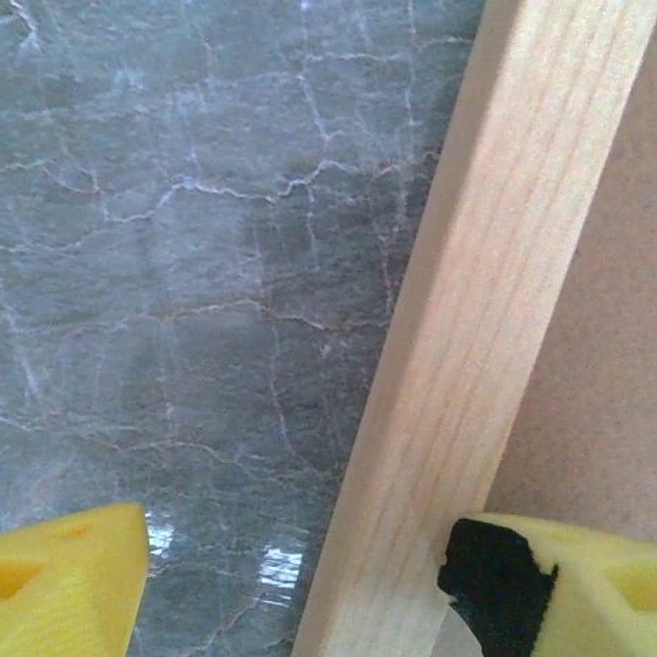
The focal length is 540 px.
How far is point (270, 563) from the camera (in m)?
0.12
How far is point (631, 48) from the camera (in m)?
0.08
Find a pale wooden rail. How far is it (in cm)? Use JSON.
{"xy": [553, 62], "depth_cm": 7.8}
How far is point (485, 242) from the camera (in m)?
0.08
